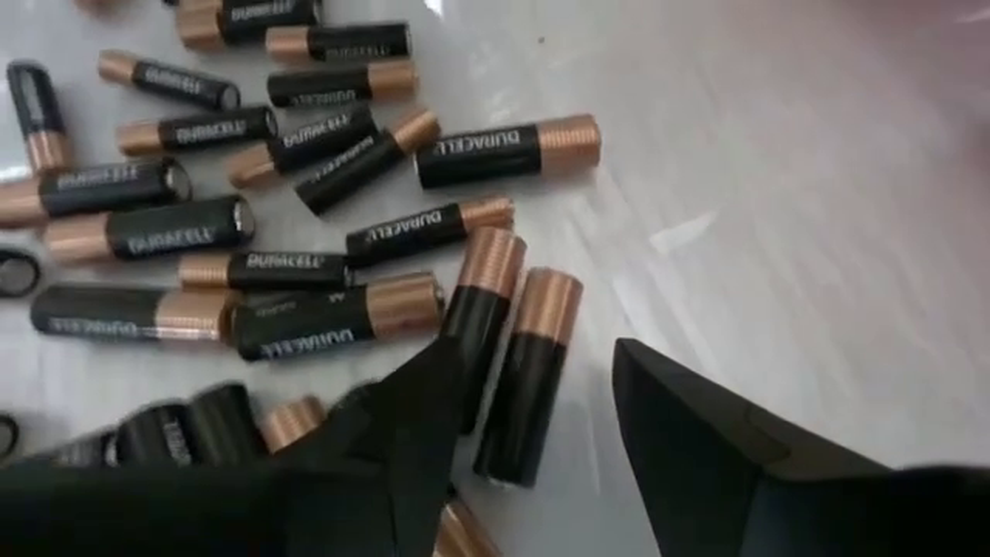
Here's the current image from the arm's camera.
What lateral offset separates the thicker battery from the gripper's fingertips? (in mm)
Estimate: 3 millimeters to the left.
